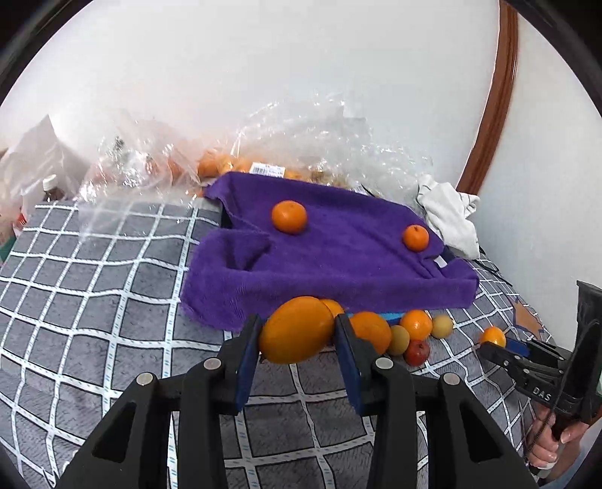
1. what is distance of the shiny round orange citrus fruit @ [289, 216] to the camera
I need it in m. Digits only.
0.256
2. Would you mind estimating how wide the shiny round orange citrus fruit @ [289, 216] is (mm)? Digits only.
41
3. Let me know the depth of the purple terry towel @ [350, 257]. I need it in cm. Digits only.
26.8
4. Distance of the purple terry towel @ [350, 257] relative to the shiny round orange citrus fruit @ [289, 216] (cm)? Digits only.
8.5
